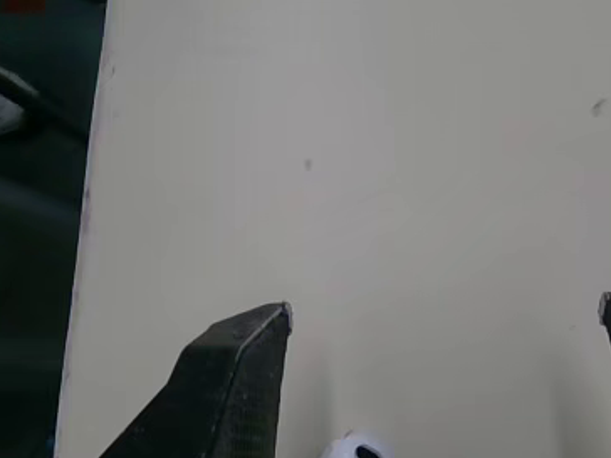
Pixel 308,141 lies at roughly 17.0 centimeters from the camera.
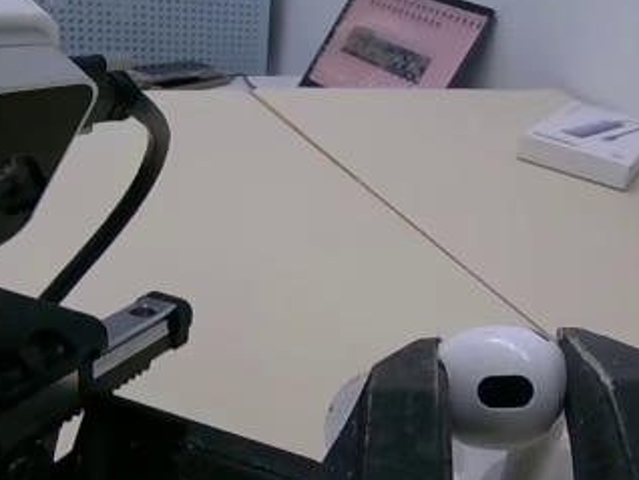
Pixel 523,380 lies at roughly 9.0 centimeters from the camera.
